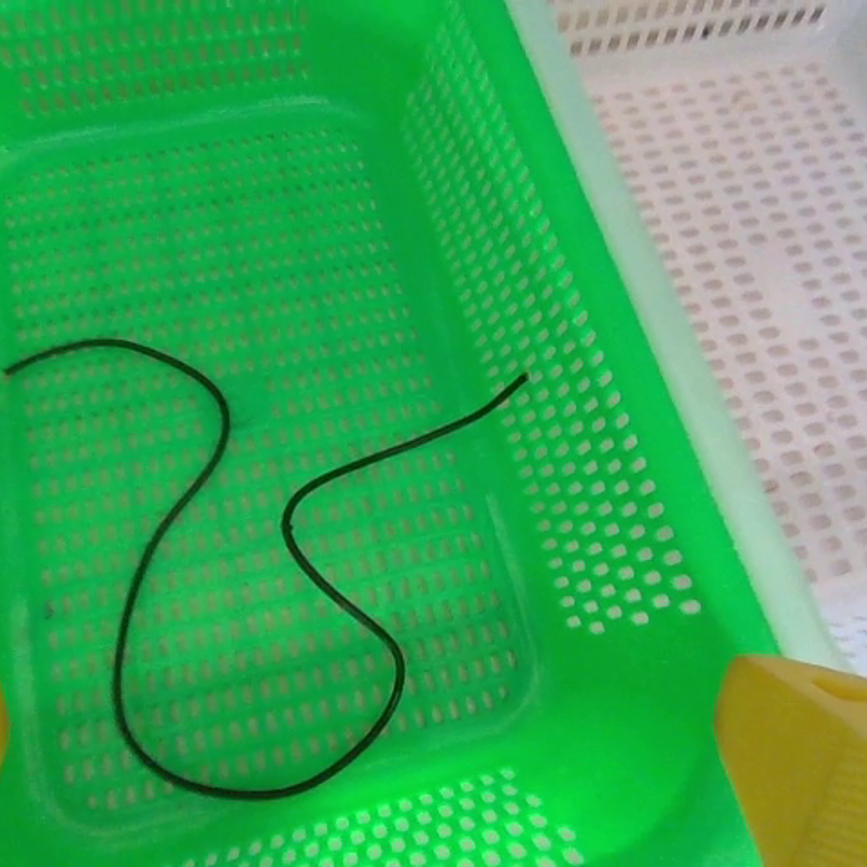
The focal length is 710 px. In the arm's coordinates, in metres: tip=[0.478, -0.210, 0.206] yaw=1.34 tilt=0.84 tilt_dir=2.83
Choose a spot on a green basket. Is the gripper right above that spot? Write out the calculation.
Green basket: at (318, 199)
Spot straight below the gripper: (320, 714)
Error right in the image ≈ -0.001 m
Error up in the image ≈ 0.222 m
Image right, in the arm's axes = (cos(yaw), sin(yaw)) = (cos(1.34), sin(1.34)) = (0.229, 0.973)
Image up, in the arm's axes = (-sin(yaw), cos(yaw)) = (-0.973, 0.229)
Move = error right · image right + error up · image up = -0.001 · (0.229, 0.973) + 0.222 · (-0.973, 0.229) = (-0.216, 0.050) m
New position = tip + move = (0.478, -0.210) + (-0.216, 0.050) = (0.262, -0.160) m
Distance to move = √((-0.216)² + 0.050²) = 0.222 m
Lined up (within 0.02 m)? 0.222 ≥ 0.02, so no
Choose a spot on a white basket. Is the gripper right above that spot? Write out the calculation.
White basket: at (764, 121)
Spot straight below the gripper: (320, 714)
Error right in the image ≈ 0.226 m
Error up in the image ≈ 0.276 m
Image right, in the arm's axes = (cos(yaw), sin(yaw)) = (cos(1.34), sin(1.34)) = (0.229, 0.973)
Image up, in the arm's axes = (-sin(yaw), cos(yaw)) = (-0.973, 0.229)
Move = error right · image right + error up · image up = 0.226 · (0.229, 0.973) + 0.276 · (-0.973, 0.229) = (-0.217, 0.283) m
New position = tip + move = (0.478, -0.210) + (-0.217, 0.283) = (0.261, 0.073) m
Distance to move = √((-0.217)² + 0.283²) = 0.357 m
Lined up (within 0.02 m)? 0.357 ≥ 0.02, so no
